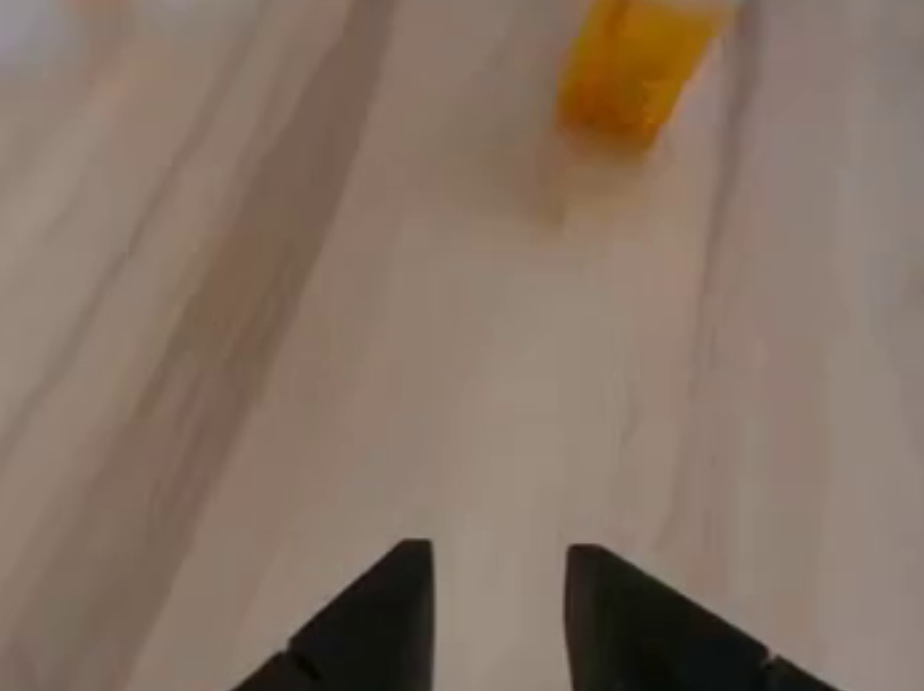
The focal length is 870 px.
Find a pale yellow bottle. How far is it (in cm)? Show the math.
Pixel: (652, 30)
Edges: (587, 16), (705, 53)
Size in pixels = √((705 − 587)² + (53 − 16)²) = 124 px
Real size ≈ 3.7 cm
Distance = focal length × real size / size in pixels = 870 × 3.7 / 124 = 26.0 cm
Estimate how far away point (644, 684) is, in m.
0.08
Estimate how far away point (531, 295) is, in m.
0.26
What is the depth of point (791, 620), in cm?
21.7
